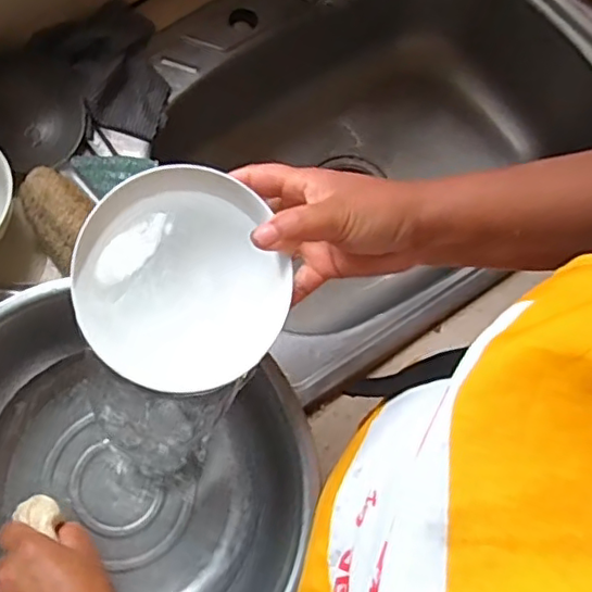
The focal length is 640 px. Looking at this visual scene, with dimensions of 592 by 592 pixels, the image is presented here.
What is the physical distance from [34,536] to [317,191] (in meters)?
0.310

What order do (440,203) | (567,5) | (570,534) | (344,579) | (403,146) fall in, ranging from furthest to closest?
(403,146) > (567,5) > (440,203) > (344,579) > (570,534)

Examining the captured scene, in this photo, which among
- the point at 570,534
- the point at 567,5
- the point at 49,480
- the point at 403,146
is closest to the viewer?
the point at 570,534

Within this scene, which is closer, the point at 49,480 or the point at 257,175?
the point at 257,175

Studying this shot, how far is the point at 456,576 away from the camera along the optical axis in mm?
230

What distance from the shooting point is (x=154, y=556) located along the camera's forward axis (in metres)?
0.518

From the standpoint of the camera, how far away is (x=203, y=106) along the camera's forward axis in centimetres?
71.8

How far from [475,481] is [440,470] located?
12mm

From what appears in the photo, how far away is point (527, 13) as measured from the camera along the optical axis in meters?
0.750

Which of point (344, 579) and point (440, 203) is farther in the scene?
point (440, 203)

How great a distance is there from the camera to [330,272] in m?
0.442

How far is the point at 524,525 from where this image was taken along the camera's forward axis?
0.230 metres

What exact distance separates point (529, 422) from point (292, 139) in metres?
0.654

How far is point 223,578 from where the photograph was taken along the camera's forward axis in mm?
511

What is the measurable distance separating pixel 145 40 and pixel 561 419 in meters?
0.577

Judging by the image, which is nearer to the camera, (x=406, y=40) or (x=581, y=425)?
(x=581, y=425)

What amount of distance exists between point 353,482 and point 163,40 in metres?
0.504

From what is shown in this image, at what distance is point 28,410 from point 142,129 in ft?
0.983

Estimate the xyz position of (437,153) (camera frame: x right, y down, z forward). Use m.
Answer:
(0.174, -0.186, 0.865)

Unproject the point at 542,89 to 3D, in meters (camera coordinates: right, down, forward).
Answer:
(0.274, -0.238, 0.785)

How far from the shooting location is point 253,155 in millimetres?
822

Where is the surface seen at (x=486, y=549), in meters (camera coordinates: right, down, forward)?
(0.061, 0.084, 0.232)

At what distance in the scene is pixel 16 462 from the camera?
51.8 cm
